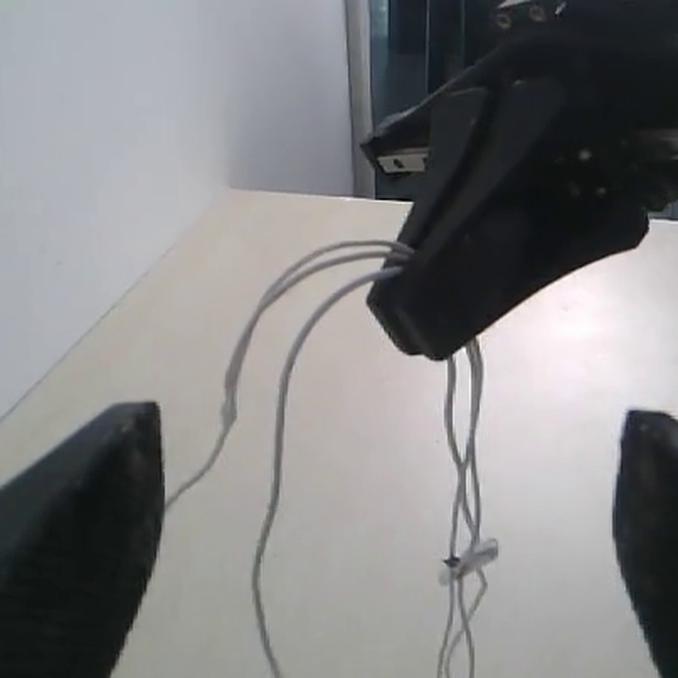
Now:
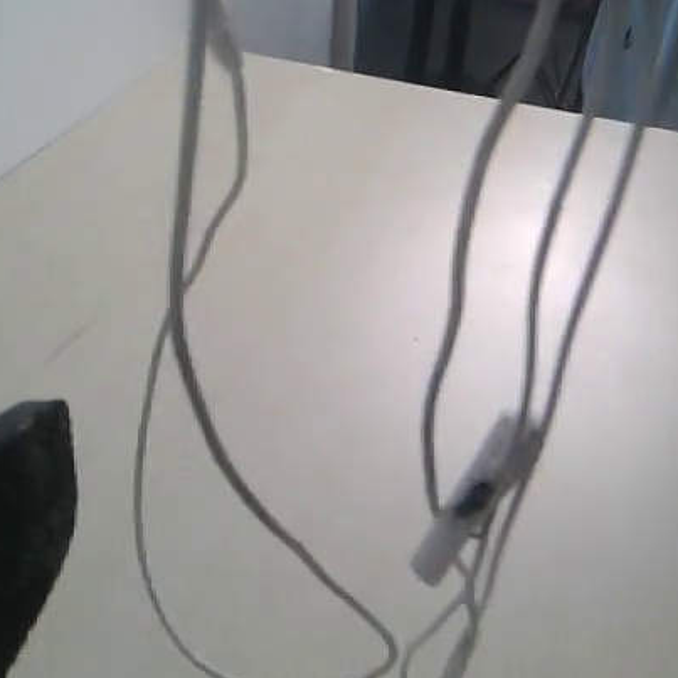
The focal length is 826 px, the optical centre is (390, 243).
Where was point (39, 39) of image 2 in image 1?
[111, 214]
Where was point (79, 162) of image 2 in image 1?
[149, 310]
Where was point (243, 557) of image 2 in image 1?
[309, 635]
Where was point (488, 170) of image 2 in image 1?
hidden
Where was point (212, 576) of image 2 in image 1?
[287, 651]
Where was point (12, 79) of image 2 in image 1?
[93, 250]
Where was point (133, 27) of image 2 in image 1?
[184, 187]
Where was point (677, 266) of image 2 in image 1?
[663, 352]
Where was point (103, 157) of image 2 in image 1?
[168, 303]
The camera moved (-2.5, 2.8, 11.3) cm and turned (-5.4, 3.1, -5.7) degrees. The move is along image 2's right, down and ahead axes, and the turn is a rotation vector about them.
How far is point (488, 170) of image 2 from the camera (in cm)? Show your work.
Same point in image 1: hidden, so can't triangulate
Estimated depth ≈ 71.9 cm
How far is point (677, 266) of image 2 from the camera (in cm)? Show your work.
Same point in image 1: (663, 352)
Lens distortion: small
Corrected for the turn = (663, 352) rotated by (5.4, -3.1, 5.7) degrees = (604, 296)
Parallax in x = 604 - 677 = -73 px
Pixels from centre = 604 - 390 = 214 px
Depth = (focal length · move right - pixels from centre · move ahead) / parallax = (826 · (-2.5) - 214 · 11.3) / (-73) = (-2065 - 2418.2) / (-73) = -4483.2 / (-73) = 61.4 cm
